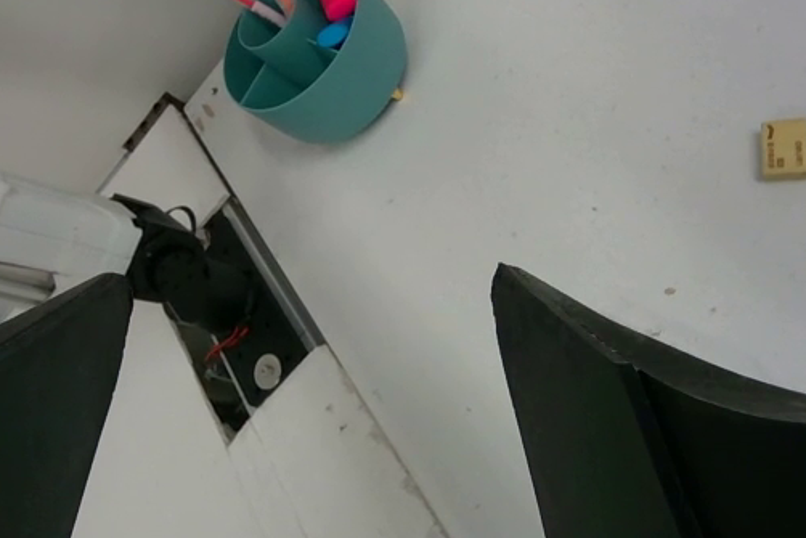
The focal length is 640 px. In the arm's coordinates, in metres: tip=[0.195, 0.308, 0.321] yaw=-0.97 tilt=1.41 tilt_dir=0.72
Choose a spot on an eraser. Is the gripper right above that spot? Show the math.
Eraser: at (784, 137)
Where the gripper would land: (638, 434)
Offset right in the image ≈ 0.116 m
Offset up in the image ≈ 0.145 m
Image right, in the arm's axes = (cos(yaw), sin(yaw)) = (cos(-0.97), sin(-0.97)) = (0.565, -0.825)
Image up, in the arm's axes = (-sin(yaw), cos(yaw)) = (0.825, 0.565)
Move = offset right * image right + offset up * image up = 0.116 * (0.565, -0.825) + 0.145 * (0.825, 0.565) = (0.185, -0.014) m
New position = tip + move = (0.195, 0.308) + (0.185, -0.014) = (0.380, 0.294) m
Distance to move = sqrt(0.185^2 + (-0.014)^2) = 0.186 m
Lined up (within 0.02 m)? 0.186 >= 0.02, so no
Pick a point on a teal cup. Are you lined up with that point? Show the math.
Teal cup: at (320, 93)
Where the gripper would land: (638, 434)
Offset right in the image ≈ -0.153 m
Offset up in the image ≈ 0.254 m
Image right, in the arm's axes = (cos(yaw), sin(yaw)) = (cos(-0.97), sin(-0.97)) = (0.565, -0.825)
Image up, in the arm's axes = (-sin(yaw), cos(yaw)) = (0.825, 0.565)
Move = offset right * image right + offset up * image up = -0.153 * (0.565, -0.825) + 0.254 * (0.825, 0.565) = (0.123, 0.270) m
New position = tip + move = (0.195, 0.308) + (0.123, 0.270) = (0.318, 0.578) m
Distance to move = sqrt(0.123^2 + 0.270^2) = 0.297 m
Lined up (within 0.02 m)? 0.297 >= 0.02, so no
